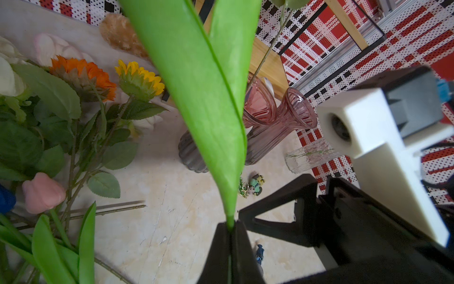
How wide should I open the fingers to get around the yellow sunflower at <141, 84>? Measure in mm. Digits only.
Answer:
55
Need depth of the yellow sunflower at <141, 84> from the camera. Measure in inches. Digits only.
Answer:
11.5
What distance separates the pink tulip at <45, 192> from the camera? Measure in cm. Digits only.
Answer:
19.3
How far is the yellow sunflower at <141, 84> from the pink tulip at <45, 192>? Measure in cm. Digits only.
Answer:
19.5
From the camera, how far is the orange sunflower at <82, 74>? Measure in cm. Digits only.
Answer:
25.2
